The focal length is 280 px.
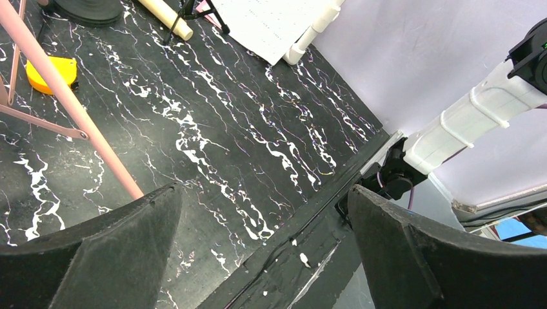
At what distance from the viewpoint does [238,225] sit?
1.425ft

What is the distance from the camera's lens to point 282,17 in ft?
2.206

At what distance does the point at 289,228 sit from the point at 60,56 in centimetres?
45.5

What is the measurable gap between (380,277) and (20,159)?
1.376ft

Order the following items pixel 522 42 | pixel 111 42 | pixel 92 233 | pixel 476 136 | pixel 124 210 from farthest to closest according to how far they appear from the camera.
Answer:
pixel 111 42
pixel 476 136
pixel 522 42
pixel 124 210
pixel 92 233

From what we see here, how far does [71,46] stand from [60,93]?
27.0 cm

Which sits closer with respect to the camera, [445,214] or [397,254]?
[397,254]

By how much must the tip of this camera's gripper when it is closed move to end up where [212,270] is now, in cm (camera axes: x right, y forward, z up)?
(-7.5, 23.6, -13.9)

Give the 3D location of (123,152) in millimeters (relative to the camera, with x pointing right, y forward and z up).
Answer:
(-210, 402, 6)

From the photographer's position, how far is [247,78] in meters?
0.602

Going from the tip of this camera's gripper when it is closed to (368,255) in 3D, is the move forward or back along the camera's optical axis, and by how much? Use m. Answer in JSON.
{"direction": "back", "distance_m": 0.029}

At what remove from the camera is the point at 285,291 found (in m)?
0.421

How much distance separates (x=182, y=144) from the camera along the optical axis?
45.4cm

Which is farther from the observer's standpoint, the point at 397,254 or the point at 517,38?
the point at 517,38

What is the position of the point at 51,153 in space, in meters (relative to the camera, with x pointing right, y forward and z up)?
(-0.281, 0.357, 0.005)

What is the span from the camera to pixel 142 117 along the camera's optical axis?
1.451 ft

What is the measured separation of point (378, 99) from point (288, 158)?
393mm

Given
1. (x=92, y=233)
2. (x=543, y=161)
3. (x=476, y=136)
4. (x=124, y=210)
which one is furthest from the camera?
(x=543, y=161)

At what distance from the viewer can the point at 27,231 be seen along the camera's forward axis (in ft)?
1.017

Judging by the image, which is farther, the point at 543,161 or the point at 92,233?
the point at 543,161

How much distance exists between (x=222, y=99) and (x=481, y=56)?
564 millimetres

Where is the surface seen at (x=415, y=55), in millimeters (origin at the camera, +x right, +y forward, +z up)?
(358, 675, 248)

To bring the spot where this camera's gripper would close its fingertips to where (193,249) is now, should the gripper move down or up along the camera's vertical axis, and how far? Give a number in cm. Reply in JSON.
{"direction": "down", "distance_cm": 11.1}

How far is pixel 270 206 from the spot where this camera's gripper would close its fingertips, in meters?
0.336

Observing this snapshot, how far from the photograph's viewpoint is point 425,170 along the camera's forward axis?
18.38 inches

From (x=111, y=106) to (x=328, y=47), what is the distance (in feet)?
2.004

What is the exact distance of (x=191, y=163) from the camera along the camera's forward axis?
17.54 inches
